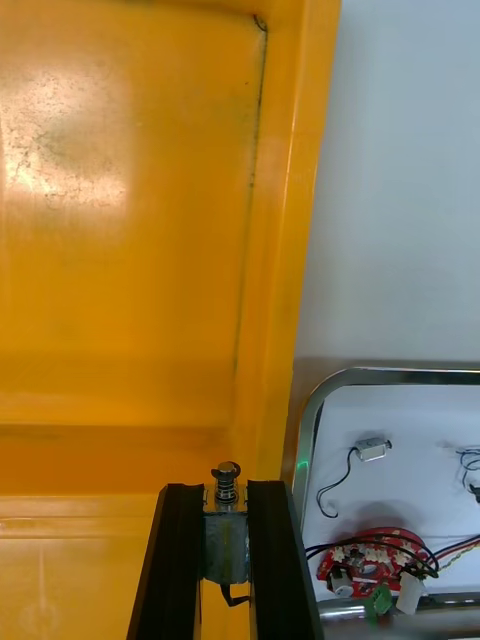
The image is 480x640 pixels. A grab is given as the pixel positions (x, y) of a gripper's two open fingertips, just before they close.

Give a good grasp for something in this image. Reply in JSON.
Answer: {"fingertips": [[371, 464], [372, 426]]}

